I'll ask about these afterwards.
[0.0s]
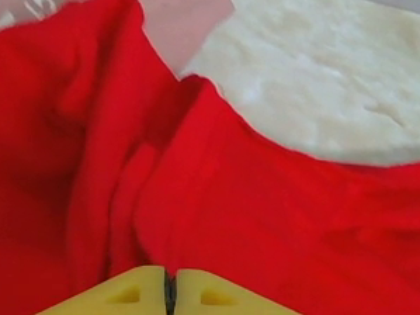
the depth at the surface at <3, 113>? 18.4 cm.
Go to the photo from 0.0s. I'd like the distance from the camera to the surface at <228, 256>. 25.0 cm.
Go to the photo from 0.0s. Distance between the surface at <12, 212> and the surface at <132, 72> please 6.8 cm.
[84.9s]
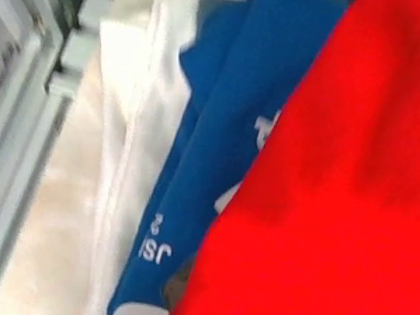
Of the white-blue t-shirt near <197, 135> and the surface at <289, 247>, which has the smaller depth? The surface at <289, 247>.
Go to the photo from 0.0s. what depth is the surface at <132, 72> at 21.1 cm.
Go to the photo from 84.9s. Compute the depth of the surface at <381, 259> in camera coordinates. 15.8 cm.
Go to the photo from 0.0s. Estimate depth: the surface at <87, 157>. 19.7 cm.
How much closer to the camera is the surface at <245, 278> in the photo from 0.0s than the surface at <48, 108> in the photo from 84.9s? 6.9 cm.
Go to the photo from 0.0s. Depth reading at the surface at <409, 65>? 41.0 cm.
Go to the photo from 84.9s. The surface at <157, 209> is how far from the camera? 22.4 cm.
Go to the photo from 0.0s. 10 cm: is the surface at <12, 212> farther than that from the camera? Yes.
